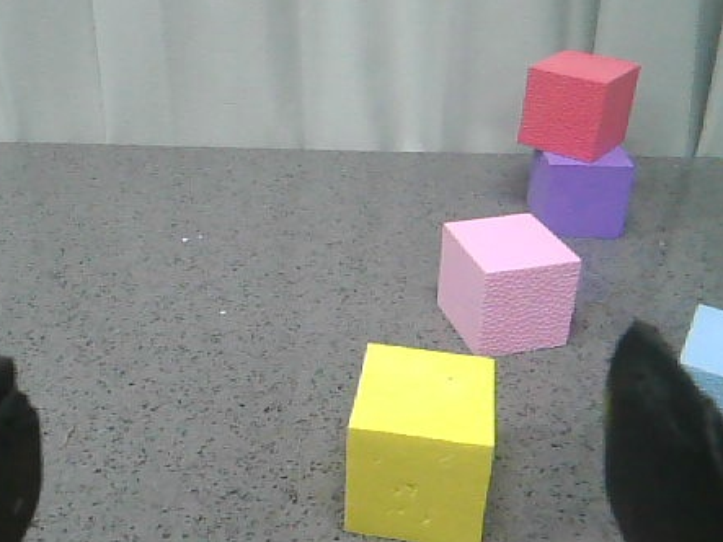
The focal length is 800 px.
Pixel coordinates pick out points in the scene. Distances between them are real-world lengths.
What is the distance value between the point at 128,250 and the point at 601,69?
366 millimetres

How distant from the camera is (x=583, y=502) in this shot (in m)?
0.383

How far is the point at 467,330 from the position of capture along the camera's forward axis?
482mm

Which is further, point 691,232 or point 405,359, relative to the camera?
point 691,232

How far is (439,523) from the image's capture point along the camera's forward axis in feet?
1.151

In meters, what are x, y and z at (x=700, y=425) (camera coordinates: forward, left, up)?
(0.083, -0.034, -0.016)

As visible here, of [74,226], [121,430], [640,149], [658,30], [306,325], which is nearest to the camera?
[121,430]

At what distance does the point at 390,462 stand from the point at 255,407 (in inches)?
4.67

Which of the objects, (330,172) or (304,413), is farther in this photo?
(330,172)

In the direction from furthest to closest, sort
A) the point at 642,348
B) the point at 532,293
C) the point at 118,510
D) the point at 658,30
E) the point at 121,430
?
1. the point at 658,30
2. the point at 532,293
3. the point at 121,430
4. the point at 118,510
5. the point at 642,348

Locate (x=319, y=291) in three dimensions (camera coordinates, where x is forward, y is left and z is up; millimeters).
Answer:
(535, 28, -14)

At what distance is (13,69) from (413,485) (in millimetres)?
567

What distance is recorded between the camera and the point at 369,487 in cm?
34.7

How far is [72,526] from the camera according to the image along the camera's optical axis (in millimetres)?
360

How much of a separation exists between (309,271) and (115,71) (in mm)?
301

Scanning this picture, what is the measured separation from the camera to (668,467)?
8.8 cm

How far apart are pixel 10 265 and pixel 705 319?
44.0cm

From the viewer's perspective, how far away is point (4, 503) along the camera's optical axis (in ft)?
0.286

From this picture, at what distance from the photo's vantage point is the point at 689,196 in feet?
2.235

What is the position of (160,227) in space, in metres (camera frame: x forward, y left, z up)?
(0.605, 0.153, 0.033)

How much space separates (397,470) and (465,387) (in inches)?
1.87

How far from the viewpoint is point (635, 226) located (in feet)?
2.069

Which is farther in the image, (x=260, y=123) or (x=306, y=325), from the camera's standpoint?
(x=260, y=123)
